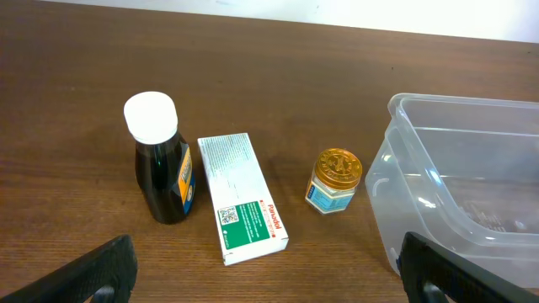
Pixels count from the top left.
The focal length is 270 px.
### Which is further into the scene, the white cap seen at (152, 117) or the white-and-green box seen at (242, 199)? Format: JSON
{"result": "white-and-green box"}

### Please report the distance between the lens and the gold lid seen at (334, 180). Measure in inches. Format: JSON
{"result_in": 8.9}

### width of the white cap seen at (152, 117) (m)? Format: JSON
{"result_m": 0.030}

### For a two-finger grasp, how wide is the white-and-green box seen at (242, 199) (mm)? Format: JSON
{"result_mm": 47}

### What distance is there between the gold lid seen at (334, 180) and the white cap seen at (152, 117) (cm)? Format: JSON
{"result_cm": 14.5}

